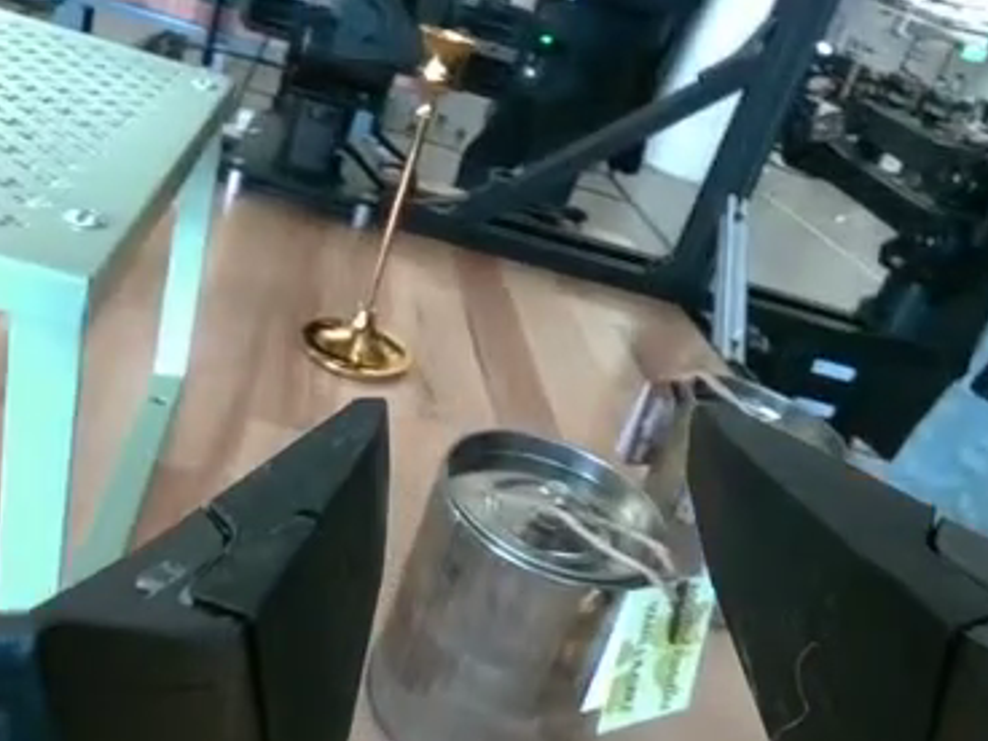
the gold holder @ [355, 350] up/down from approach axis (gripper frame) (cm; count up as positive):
-13.9
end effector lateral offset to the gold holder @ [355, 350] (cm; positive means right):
-7.3
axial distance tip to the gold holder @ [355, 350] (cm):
36.2
